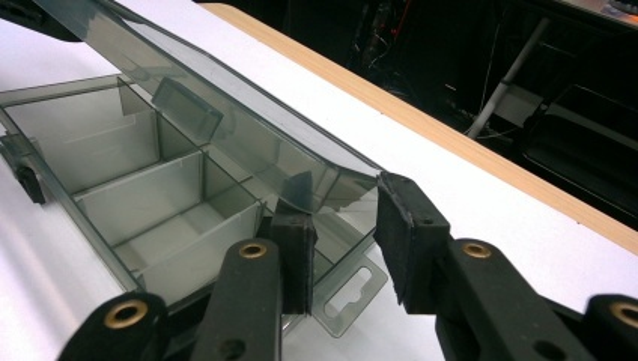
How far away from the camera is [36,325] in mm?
137

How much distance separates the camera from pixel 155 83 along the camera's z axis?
0.352 feet

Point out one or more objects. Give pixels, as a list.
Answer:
- lid (227, 98)

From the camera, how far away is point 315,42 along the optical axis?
5.041 feet

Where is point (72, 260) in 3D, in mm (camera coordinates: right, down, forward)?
(-121, 40, 160)

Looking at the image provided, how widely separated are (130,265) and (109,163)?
0.226 ft

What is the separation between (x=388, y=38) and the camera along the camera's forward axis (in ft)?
5.79

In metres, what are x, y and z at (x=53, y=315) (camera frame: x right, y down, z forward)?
(-0.115, 0.059, 0.141)

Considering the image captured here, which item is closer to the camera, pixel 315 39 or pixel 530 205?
pixel 530 205

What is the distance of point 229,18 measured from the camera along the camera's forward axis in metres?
0.52

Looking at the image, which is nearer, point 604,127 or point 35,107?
point 35,107

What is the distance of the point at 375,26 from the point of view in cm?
166.1

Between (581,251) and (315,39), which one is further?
(315,39)

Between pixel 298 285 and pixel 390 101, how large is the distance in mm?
386

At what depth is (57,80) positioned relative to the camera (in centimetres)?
26.7

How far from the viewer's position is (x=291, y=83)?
356mm

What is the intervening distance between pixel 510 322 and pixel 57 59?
377 millimetres

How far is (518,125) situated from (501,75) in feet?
0.87
